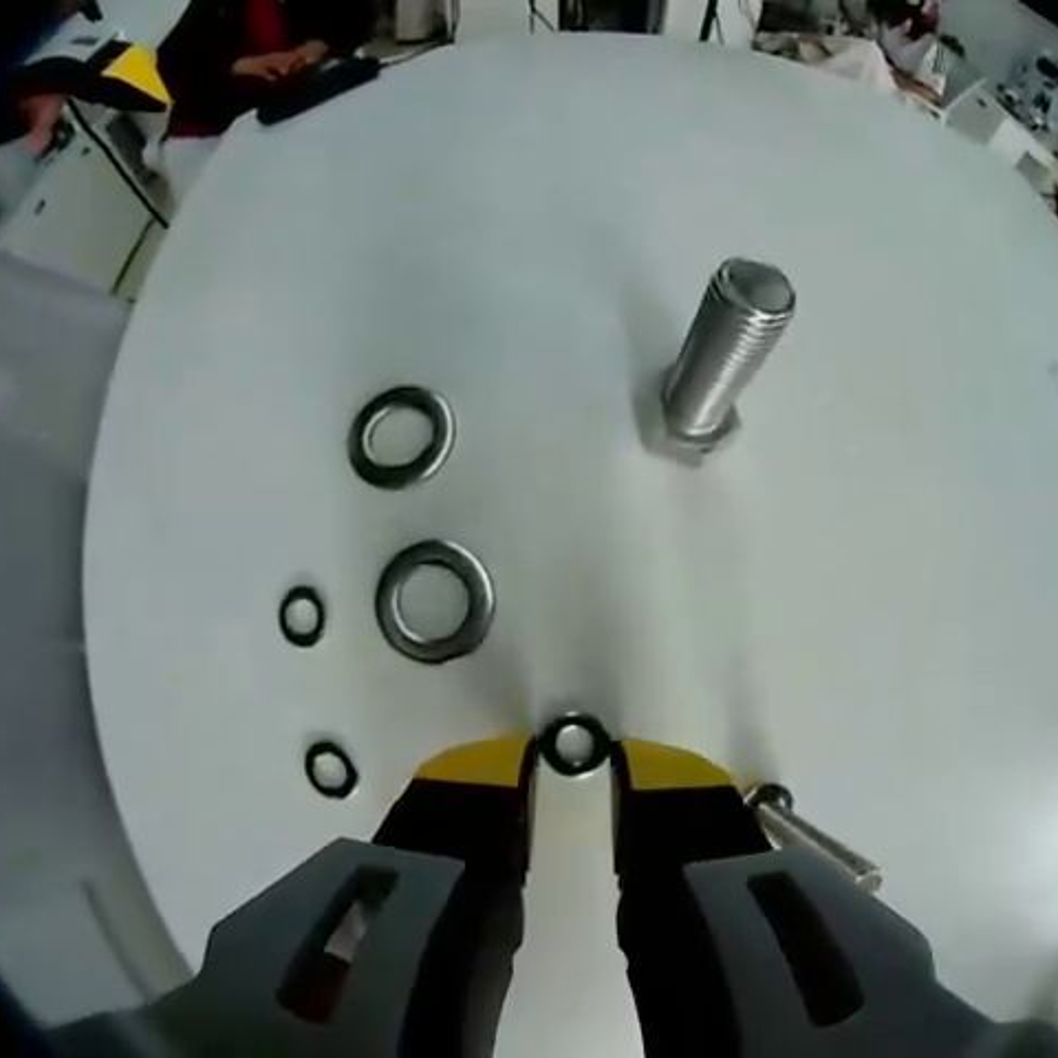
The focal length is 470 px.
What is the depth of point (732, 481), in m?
0.138
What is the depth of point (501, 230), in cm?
16.3
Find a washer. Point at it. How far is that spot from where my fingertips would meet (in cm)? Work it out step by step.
Where the fingertips would meet: pixel (566, 753), depth: about 12.5 cm
Washer: pixel (435, 552), depth: about 13.3 cm
Forward = object depth - fingertip depth = 13.3 - 12.5 = 0.8 cm
Right of the fingertips: about -3.8 cm
Down from the fingertips: about -5.8 cm
Distance = sqrt(forward^2 + right^2 + down^2) = sqrt(0.8^2 + (-3.8)^2 + (-5.8)^2) = 7.0 cm
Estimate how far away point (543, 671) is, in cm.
12.6
